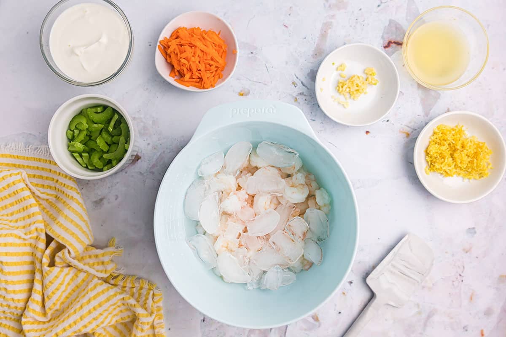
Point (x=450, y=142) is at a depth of 58.1 cm.
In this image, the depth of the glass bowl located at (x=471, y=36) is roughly 60.9 cm.
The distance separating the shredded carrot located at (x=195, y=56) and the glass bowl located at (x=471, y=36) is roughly 33.6 cm.
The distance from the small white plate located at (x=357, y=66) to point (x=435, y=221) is 21.1 cm.
